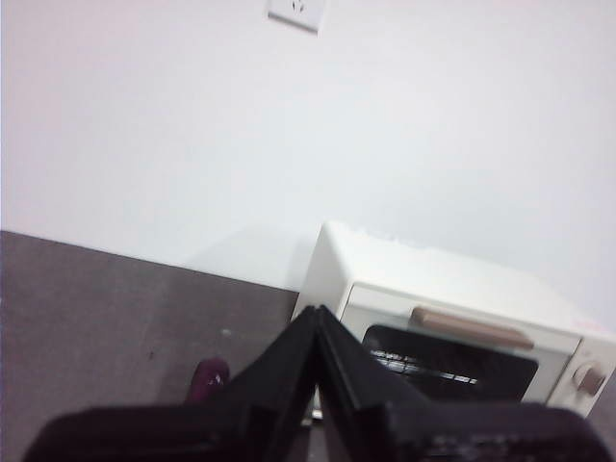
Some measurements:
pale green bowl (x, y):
pale green bowl not found
oven position in the image:
(452, 332)
camera range to point (8, 218):
76.0 cm
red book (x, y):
not found
